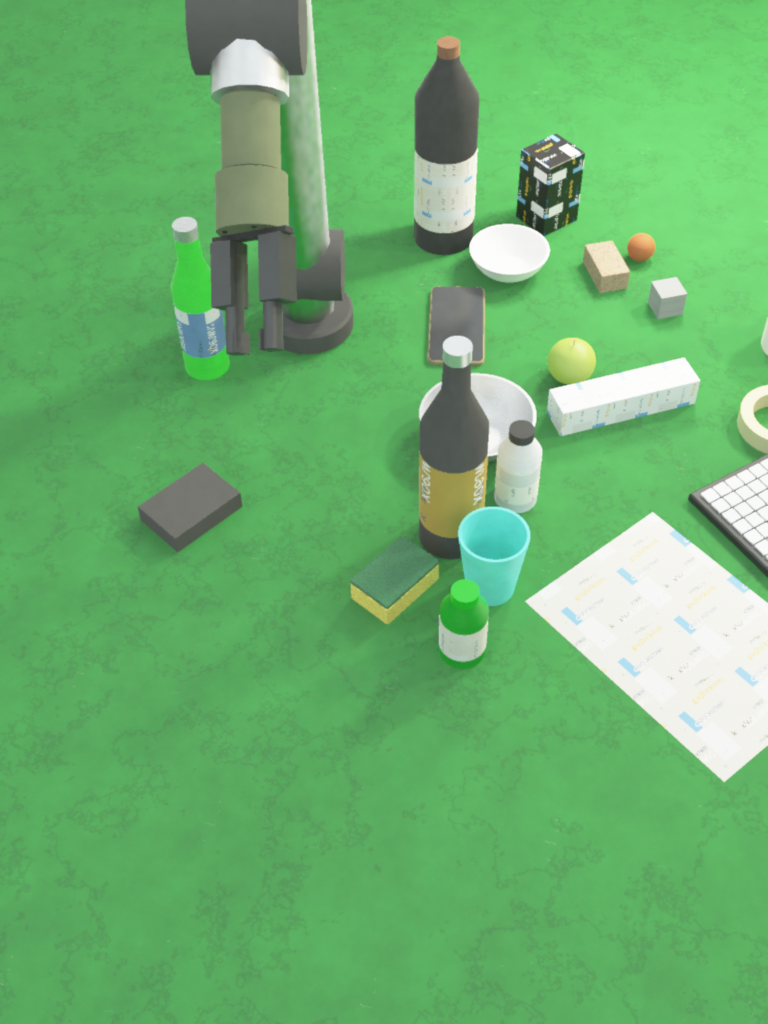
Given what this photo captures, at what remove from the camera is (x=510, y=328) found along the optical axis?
1754mm

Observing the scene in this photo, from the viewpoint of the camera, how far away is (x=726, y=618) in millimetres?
1429

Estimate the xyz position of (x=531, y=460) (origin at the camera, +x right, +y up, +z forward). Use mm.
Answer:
(171, 60, 1472)

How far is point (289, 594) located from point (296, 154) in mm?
512

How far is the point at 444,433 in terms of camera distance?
134.3cm

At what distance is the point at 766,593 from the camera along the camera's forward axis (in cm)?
145.1

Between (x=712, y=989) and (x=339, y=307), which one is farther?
(x=339, y=307)

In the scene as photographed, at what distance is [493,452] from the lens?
1.59 meters

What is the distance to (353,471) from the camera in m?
1.58

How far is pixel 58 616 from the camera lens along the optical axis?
4.742 ft

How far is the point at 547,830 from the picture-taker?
1.26 meters

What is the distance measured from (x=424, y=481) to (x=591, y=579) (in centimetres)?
23.2

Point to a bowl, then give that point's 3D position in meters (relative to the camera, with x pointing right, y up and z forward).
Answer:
(509, 252), at (0.184, 0.379, 1.852)

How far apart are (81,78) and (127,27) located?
7.11 inches

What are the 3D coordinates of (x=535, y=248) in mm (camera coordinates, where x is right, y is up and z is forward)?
(219, 382, 1835)

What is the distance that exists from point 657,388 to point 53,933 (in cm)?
95.7

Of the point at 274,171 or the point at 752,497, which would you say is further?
the point at 752,497
